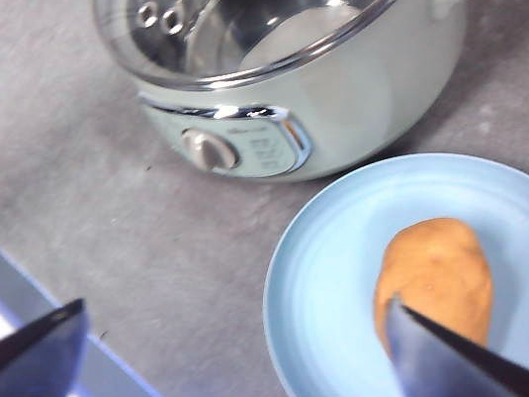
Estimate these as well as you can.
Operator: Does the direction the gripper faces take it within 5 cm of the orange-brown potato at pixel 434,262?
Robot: No.
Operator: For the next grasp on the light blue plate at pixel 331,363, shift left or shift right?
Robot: Confirmed: right.
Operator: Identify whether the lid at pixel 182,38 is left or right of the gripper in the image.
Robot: Left.
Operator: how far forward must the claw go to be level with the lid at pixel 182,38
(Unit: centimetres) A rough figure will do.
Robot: Around 29 cm forward.
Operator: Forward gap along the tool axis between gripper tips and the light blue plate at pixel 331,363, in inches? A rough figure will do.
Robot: Estimated 5 in.
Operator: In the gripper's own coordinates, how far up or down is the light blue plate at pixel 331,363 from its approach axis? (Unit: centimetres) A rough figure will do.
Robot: Go 12 cm down.
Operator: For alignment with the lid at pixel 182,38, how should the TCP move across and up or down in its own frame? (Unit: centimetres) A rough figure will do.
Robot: The gripper should go 4 cm left and 8 cm up.
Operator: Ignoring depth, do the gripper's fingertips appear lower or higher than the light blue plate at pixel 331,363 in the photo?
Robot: The gripper's fingertips are higher in the photo.
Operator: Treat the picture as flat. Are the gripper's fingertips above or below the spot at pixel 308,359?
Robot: In the picture, the gripper's fingertips are above the spot at pixel 308,359.
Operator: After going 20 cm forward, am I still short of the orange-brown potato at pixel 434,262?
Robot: No.
